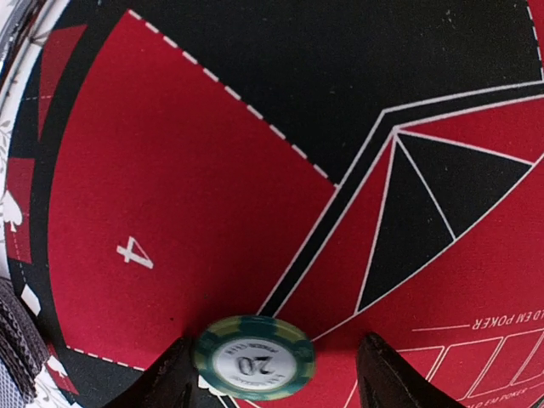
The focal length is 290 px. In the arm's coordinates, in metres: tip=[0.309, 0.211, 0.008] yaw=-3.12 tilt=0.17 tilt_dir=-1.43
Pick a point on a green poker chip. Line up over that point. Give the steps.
Green poker chip: pixel (252, 369)
Spot straight below the gripper: (277, 350)
Gap right in the image ≈ -0.008 m
Gap up in the image ≈ 0.001 m
Image right, in the arm's axes = (cos(yaw), sin(yaw)) = (cos(-3.12), sin(-3.12)) = (-1.000, -0.022)
Image up, in the arm's axes = (-sin(yaw), cos(yaw)) = (0.022, -1.000)
Move = gap right × image right + gap up × image up = -0.008 × (-1.000, -0.022) + 0.001 × (0.022, -1.000) = (0.008, -0.001) m
Goal = tip + move = (0.309, 0.211) + (0.008, -0.001) = (0.317, 0.210) m
Length of the move = √(0.008² + (-0.001)²) = 0.008 m
Lined up to begin with (within 0.02 m)? 0.008 < 0.02, so yes
